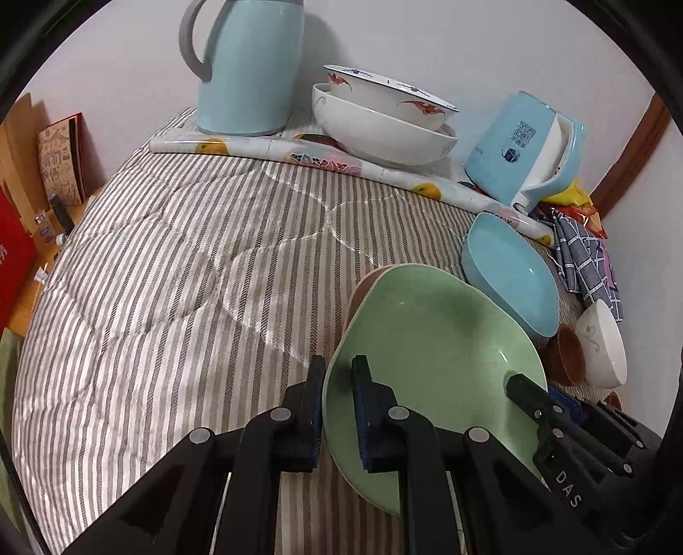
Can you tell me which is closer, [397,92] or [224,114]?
[397,92]

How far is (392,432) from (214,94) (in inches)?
13.65

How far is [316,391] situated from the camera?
0.091m

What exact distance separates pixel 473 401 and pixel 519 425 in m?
0.039

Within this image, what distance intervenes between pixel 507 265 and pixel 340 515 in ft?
0.966

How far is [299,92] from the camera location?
1.070 feet

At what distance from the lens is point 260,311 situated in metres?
0.165

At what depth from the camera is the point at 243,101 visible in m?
0.226

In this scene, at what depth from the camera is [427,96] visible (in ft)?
0.961

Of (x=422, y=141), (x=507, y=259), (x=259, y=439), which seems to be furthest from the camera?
(x=507, y=259)

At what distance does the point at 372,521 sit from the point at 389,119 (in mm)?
320

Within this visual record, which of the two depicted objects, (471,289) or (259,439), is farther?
(471,289)

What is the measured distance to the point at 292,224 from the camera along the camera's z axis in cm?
21.0

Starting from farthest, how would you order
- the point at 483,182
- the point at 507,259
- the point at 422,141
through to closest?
the point at 483,182 → the point at 507,259 → the point at 422,141

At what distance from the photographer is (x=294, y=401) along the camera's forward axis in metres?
0.085

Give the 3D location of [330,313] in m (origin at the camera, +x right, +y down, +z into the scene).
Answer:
(-0.005, 0.012, 0.178)

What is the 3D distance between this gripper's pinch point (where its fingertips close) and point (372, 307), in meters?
0.038

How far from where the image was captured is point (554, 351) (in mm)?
190

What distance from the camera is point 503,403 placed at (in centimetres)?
14.1

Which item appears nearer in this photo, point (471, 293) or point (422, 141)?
point (471, 293)

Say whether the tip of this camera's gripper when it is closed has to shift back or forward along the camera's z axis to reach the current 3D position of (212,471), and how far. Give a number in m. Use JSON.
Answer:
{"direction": "back", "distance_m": 0.074}

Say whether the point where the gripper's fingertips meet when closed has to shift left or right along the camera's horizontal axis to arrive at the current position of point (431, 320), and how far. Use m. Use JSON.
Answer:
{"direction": "right", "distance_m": 0.061}

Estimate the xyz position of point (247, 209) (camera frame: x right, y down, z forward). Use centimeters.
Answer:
(-7.6, -7.4, 20.6)

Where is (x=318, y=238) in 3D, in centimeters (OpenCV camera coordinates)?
(-1.5, -4.7, 21.0)

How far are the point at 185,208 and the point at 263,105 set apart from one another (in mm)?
164

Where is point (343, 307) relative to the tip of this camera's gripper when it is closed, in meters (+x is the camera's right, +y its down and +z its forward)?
(0.005, -0.027, 0.054)

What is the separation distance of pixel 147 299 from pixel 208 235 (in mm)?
69
